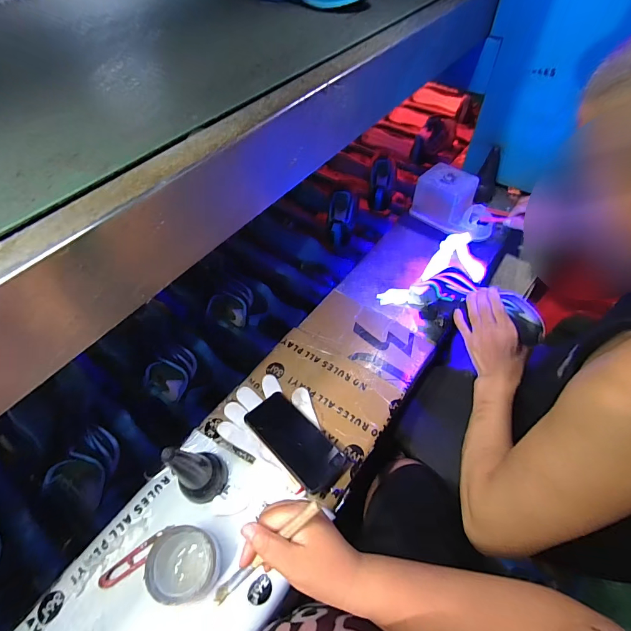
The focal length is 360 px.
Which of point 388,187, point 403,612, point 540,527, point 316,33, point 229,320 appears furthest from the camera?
point 388,187

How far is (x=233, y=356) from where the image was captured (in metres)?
0.924

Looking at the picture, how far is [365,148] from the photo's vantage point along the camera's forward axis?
1.284 meters

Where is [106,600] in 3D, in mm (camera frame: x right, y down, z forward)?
(-273, 373, 465)

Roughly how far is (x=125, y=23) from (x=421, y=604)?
0.895 meters

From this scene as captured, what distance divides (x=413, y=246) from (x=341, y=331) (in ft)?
1.038

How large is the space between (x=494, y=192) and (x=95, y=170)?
984 millimetres

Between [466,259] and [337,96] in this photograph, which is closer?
[337,96]

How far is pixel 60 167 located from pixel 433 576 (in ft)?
1.713

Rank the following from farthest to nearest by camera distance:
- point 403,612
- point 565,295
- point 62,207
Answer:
point 565,295
point 403,612
point 62,207

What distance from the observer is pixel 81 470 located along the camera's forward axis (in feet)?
1.882

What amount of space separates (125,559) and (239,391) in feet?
0.912

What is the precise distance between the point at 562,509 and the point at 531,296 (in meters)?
1.084

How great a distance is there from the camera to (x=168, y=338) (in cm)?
72.7

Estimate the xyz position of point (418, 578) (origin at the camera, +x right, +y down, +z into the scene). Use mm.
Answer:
(99, 253, 342)

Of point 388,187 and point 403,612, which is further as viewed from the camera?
point 388,187

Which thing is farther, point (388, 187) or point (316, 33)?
point (388, 187)

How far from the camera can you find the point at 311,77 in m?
0.422

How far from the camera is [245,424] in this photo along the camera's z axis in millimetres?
589

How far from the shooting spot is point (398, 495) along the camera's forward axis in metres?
0.618

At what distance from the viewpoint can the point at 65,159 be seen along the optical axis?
0.333m

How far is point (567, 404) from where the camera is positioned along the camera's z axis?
0.373 m

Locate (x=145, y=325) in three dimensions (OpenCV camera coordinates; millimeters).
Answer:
(-353, 21, 739)
